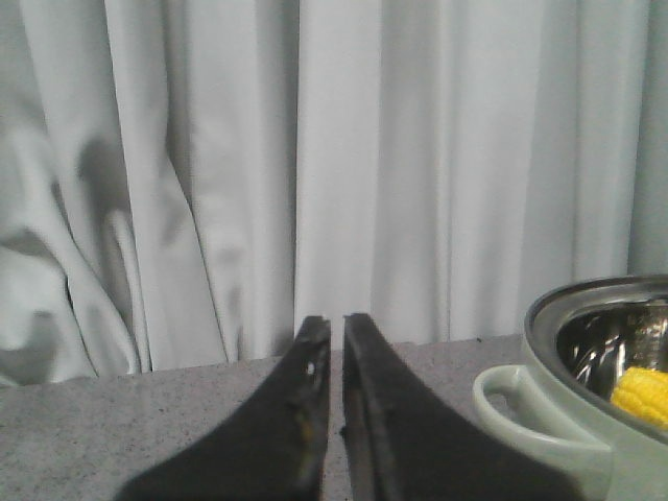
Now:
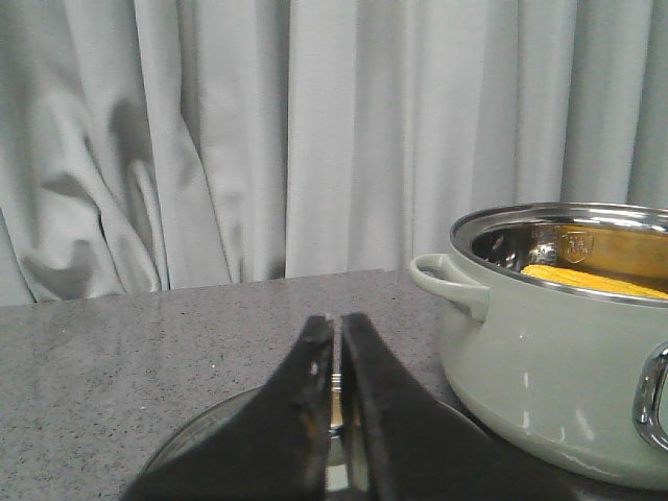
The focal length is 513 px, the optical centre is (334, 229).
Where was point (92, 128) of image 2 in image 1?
[59, 173]
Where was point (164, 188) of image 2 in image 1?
[144, 245]
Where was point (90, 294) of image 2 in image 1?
[53, 378]
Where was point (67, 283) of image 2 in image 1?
[25, 364]
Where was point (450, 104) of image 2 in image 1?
[498, 139]
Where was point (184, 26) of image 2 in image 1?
[171, 50]
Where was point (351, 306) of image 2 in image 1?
hidden
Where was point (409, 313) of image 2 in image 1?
hidden
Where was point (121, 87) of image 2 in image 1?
[93, 121]
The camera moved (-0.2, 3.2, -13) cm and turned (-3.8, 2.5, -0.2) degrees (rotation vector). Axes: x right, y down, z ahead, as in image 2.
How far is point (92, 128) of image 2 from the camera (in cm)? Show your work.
Match in image 1: (59, 173)
Lens distortion: small
With the camera's turn undone = (59, 173) rotated by (3.8, -2.5, 0.2) degrees = (27, 135)
Parallax in x = 27 - 92 = -65 px
Pixels from centre = 27 - 334 = -307 px
Depth = (focal length * move right - pixels from centre * move ahead) / parallax = (513 * (-0.2) - (-307) * (-13)) / (-65) = (-102.6 - 3991) / (-65) = -4093.6 / (-65) = 63.0 cm
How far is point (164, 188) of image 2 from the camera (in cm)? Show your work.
Match in image 1: (144, 245)
Lens distortion: small
With the camera's turn undone = (144, 245) rotated by (3.8, -2.5, 0.2) degrees = (118, 210)
Parallax in x = 118 - 164 = -46 px
Pixels from centre = 118 - 334 = -216 px
Depth = (focal length * move right - pixels from centre * move ahead) / parallax = (513 * (-0.2) - (-216) * (-13)) / (-46) = (-102.6 - 2808) / (-46) = -2910.6 / (-46) = 63.3 cm
